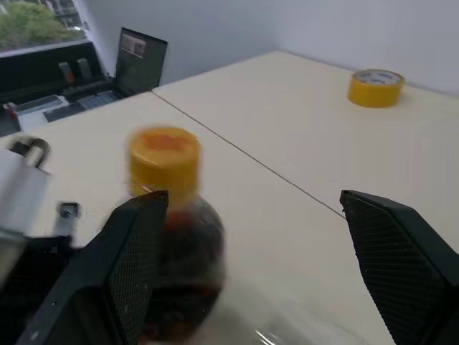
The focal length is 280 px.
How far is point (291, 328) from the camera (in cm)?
20.6
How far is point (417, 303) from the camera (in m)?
0.06
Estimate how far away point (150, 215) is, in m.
0.08
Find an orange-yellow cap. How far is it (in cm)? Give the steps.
Pixel: (165, 154)
Edge pixels: (129, 167), (198, 167)
Span in the image = 198 - 129 = 69 px
Real span ≈ 2.6 cm
Distance from the camera = focal length * real span / span in the image = 280 * 2.6 / 69 = 10.6 cm
